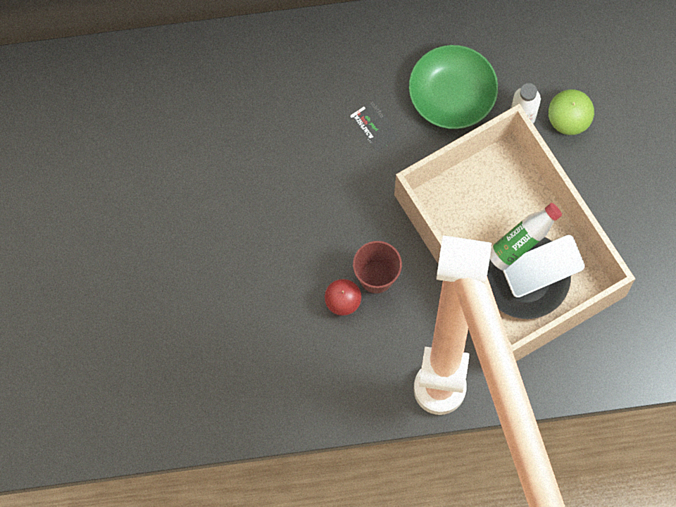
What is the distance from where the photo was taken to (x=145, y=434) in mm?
3763

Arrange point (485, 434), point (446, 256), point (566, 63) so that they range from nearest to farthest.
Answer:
point (446, 256), point (566, 63), point (485, 434)

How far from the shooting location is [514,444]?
333.0 cm

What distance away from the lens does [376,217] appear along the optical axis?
12.713 feet

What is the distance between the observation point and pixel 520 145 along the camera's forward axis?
12.829ft

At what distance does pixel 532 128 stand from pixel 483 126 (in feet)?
0.29

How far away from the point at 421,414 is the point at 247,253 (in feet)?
1.42

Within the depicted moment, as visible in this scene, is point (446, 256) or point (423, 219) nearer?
point (446, 256)

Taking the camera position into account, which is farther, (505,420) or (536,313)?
(536,313)

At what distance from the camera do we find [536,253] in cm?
380.4

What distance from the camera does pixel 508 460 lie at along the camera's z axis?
15.074 feet

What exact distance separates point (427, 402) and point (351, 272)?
0.28 m

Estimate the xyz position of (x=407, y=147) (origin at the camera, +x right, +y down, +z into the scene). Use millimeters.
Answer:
(128, -196, 3912)

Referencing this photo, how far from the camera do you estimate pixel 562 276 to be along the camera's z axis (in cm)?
380.9

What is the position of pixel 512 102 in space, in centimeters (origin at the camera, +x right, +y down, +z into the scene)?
(31.9, -27.5, 385.6)

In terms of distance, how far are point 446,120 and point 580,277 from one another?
382 millimetres

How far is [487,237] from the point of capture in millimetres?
3861
